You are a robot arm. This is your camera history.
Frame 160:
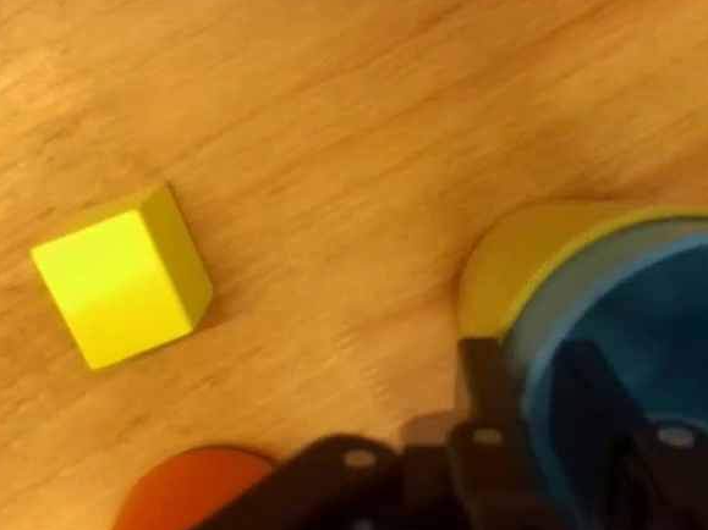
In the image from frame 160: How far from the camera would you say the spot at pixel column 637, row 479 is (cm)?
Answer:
About 12.3 centimetres from the camera.
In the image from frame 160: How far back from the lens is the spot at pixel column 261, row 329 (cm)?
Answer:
About 25.6 centimetres.
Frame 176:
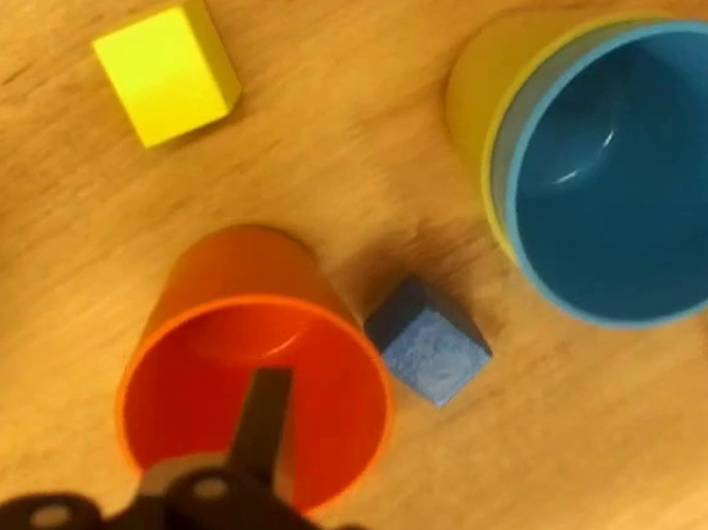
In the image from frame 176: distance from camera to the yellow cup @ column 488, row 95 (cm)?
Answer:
24.3 centimetres, roughly.
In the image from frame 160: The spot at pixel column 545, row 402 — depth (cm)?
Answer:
It's 16.2 centimetres away.
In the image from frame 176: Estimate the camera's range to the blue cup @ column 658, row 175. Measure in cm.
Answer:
27.3 centimetres or so.
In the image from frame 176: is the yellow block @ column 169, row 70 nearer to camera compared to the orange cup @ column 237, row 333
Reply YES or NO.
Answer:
YES
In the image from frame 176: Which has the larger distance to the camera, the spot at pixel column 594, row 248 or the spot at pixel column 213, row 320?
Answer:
The spot at pixel column 213, row 320, I'd say.
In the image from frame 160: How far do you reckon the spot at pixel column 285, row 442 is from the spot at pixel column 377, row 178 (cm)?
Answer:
It comes to 8.4 centimetres.
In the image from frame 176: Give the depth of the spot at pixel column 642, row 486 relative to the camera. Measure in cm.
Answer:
39.0 centimetres, roughly.
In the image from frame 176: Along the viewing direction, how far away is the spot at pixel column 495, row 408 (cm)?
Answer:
Maybe 36.3 centimetres.
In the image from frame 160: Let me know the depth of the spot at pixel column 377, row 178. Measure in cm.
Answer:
It's about 24.8 centimetres away.
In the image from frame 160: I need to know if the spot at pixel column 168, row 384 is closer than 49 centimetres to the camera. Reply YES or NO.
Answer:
YES
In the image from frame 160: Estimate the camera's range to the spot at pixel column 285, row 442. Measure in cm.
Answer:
Its depth is about 26.7 centimetres.
